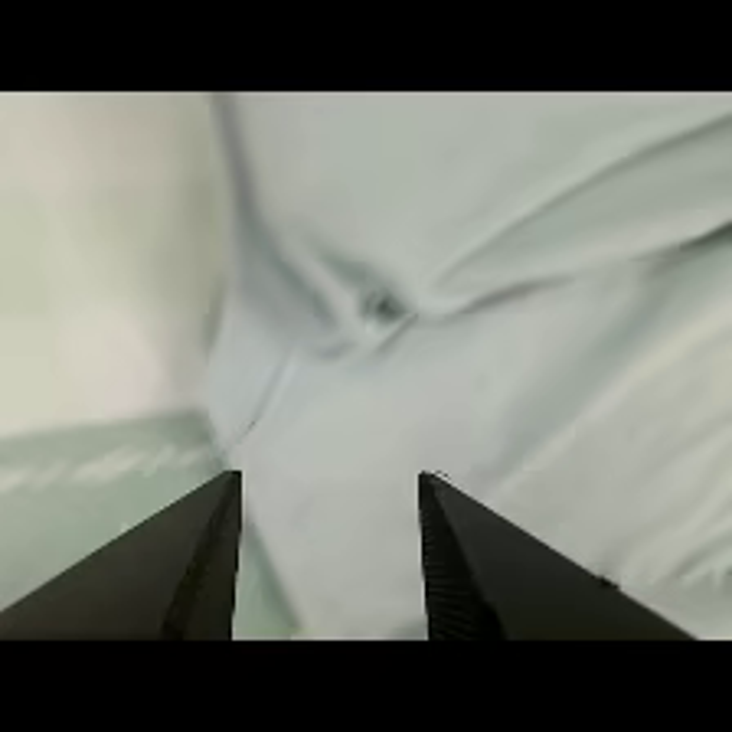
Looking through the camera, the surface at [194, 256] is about 23 centimeters away.
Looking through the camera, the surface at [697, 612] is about 42 centimeters away.
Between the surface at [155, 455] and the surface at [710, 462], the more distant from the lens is the surface at [710, 462].
